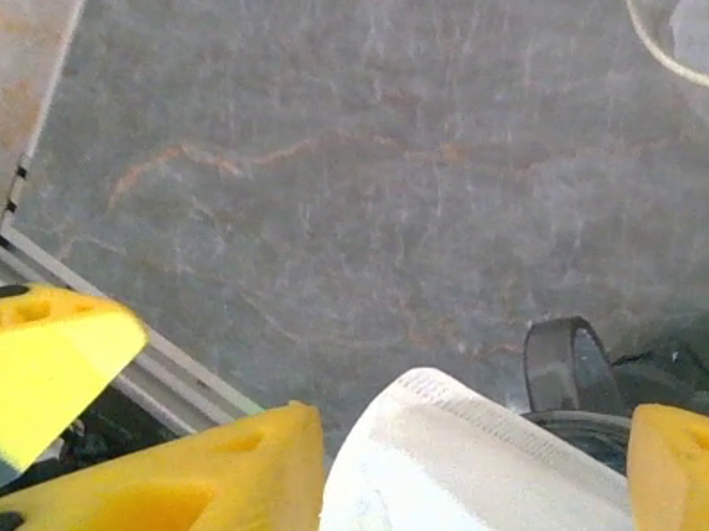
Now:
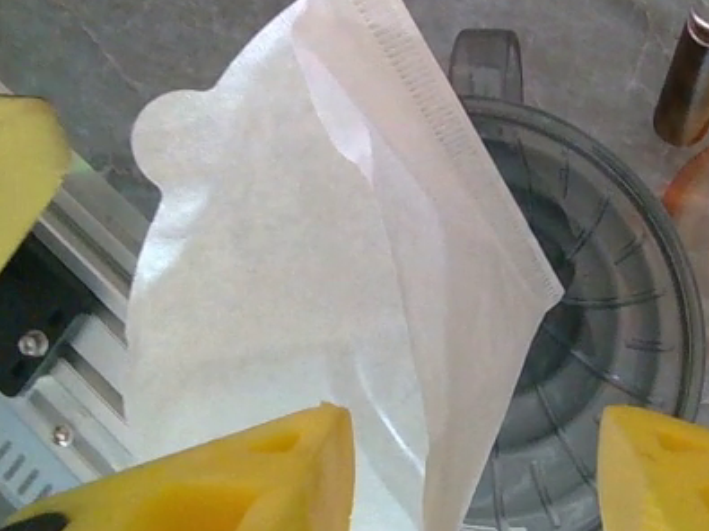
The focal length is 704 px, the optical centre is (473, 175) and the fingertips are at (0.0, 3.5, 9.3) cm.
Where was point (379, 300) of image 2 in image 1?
out of view
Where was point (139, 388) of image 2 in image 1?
out of view
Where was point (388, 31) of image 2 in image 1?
[452, 402]
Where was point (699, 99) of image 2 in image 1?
out of view
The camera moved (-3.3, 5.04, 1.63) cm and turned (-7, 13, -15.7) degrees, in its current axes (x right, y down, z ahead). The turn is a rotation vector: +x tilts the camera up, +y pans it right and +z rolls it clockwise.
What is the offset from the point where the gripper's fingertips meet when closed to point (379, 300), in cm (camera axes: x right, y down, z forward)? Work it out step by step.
Same point in image 1: out of view, so can't triangulate
Depth by eye ≈ 12.1 cm
Right of the camera = (x − centre x) × depth ÷ focal length = (379 − 473) × 12.1 ÷ 704 = -1.6 cm
Down from the camera = (y − centre y) × depth ÷ focal length = (300 − 175) × 12.1 ÷ 704 = 2.1 cm
From the fingertips = (right, down, depth) − fingertips = (-1.6, 2.1, 12.1) − (0.0, 3.5, 9.3) = (-1.6, -1.4, 2.8) cm
Between the fingers? no
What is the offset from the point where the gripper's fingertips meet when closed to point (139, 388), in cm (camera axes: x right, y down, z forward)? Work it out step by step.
Same point in image 1: out of view, so can't triangulate
Depth by eye ≈ 13.3 cm
Right of the camera = (x − centre x) × depth ÷ focal length = (139 − 473) × 13.3 ÷ 704 = -6.3 cm
Down from the camera = (y − centre y) × depth ÷ focal length = (388 − 175) × 13.3 ÷ 704 = 4.0 cm
From the fingertips = (right, down, depth) − fingertips = (-6.3, 4.0, 13.3) − (0.0, 3.5, 9.3) = (-6.3, 0.5, 4.0) cm
Between the fingers? no
